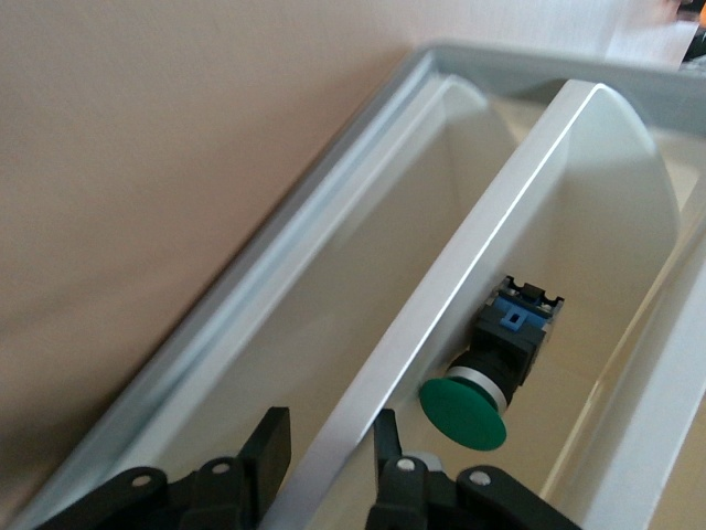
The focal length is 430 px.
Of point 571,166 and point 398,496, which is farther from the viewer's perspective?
point 571,166

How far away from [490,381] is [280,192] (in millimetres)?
119

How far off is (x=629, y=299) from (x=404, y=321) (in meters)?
0.198

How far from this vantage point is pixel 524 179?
0.163 meters

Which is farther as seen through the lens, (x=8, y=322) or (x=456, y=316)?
(x=456, y=316)

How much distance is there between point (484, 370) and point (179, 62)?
0.517 ft

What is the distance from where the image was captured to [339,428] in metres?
0.132

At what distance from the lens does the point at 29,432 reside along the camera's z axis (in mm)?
144

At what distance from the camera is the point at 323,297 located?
0.214 meters

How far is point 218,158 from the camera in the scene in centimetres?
15.7

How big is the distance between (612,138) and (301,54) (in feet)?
0.459

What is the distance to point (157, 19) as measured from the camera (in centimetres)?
12.1

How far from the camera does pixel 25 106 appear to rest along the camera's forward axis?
0.107m

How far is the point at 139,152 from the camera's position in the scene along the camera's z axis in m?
0.133

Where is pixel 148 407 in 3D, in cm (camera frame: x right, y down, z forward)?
(-7.7, 5.1, 15.8)

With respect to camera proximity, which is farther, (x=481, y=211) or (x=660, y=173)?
(x=660, y=173)

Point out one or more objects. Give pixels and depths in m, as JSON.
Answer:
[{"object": "green button", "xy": [492, 371], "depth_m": 0.177}, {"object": "drawer", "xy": [485, 253], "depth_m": 0.159}]

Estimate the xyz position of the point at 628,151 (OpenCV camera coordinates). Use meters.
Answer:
(0.123, -0.053, 0.192)
